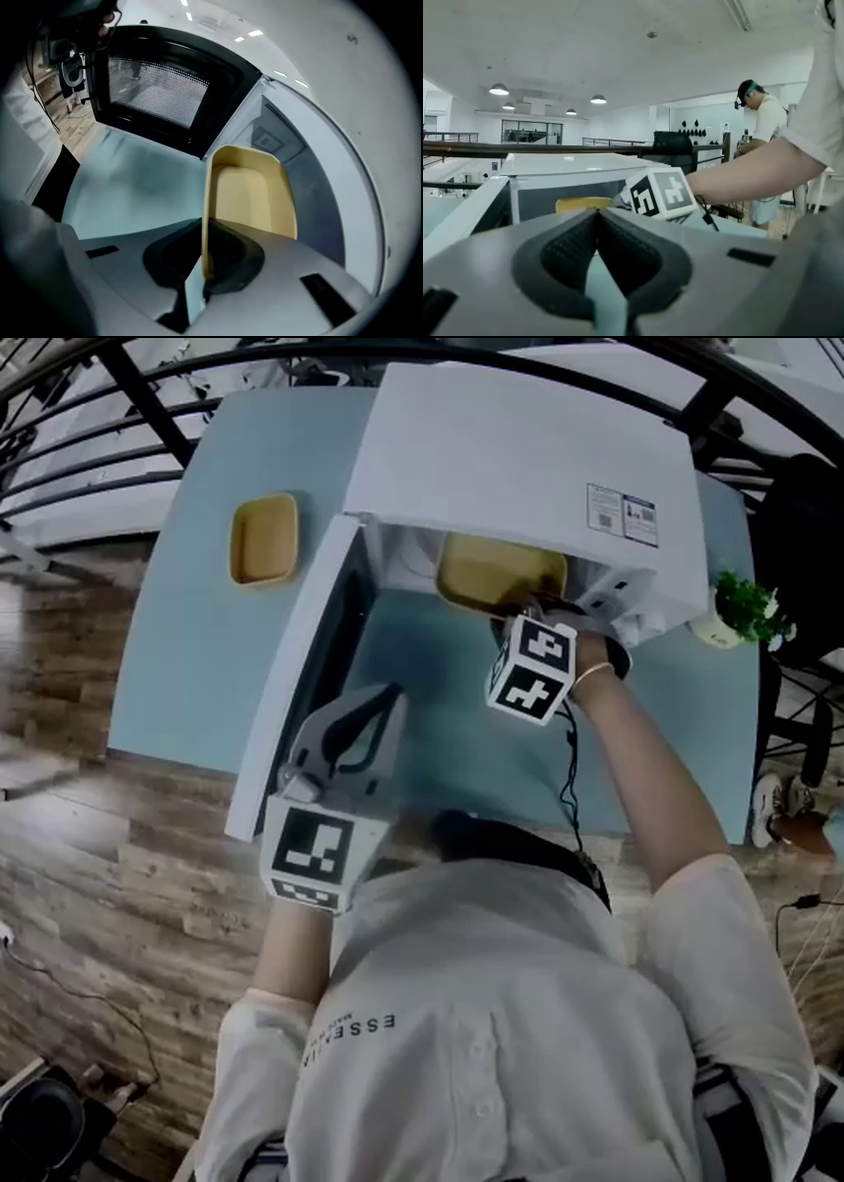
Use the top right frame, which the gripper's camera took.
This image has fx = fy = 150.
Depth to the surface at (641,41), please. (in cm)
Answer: About 298 cm.
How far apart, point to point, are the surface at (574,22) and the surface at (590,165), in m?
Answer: Roughly 3.64 m.
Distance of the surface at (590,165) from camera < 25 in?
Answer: yes
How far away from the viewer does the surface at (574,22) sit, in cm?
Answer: Looks like 202 cm.
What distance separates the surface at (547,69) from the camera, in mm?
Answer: Looks like 3658 mm.
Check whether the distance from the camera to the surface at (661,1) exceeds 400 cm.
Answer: no
